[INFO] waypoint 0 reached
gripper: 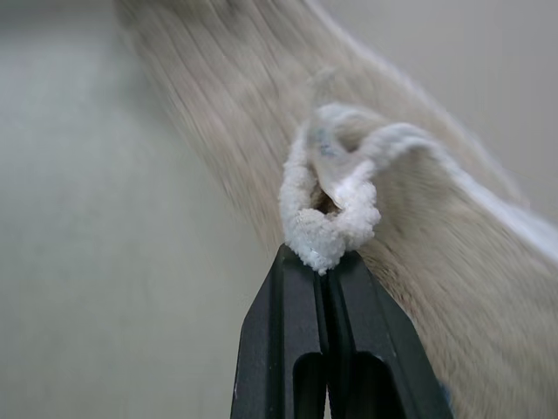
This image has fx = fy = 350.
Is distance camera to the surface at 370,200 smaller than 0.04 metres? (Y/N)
N
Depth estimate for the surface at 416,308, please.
Maybe 0.094 metres.
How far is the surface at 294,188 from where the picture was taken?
About 0.089 metres from the camera.
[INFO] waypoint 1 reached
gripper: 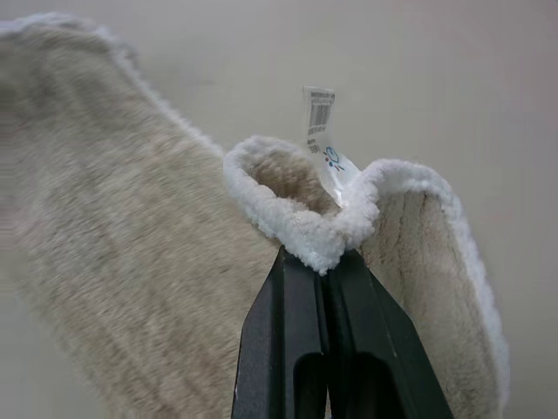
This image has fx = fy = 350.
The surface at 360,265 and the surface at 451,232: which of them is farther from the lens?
Farther: the surface at 451,232
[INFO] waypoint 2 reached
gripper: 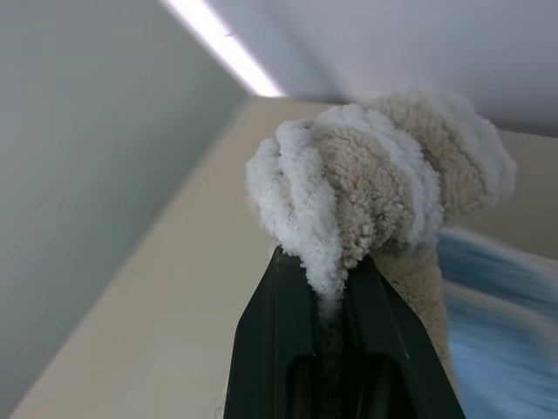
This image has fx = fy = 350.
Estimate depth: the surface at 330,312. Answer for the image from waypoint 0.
0.072 metres, roughly.
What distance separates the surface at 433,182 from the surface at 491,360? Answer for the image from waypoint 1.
Somewhere around 0.054 metres.
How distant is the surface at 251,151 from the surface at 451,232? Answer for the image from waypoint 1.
0.068 metres
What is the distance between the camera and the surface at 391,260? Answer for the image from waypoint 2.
Depth: 0.081 metres.
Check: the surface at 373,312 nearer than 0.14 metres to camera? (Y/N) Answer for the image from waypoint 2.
Y
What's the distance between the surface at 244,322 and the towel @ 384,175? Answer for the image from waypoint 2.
Estimated: 0.044 metres.
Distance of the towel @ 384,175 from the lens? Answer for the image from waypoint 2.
0.078 metres.
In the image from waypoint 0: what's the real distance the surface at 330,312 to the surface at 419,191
Around 0.055 metres.
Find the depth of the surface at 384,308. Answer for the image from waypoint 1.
Approximately 0.067 metres.
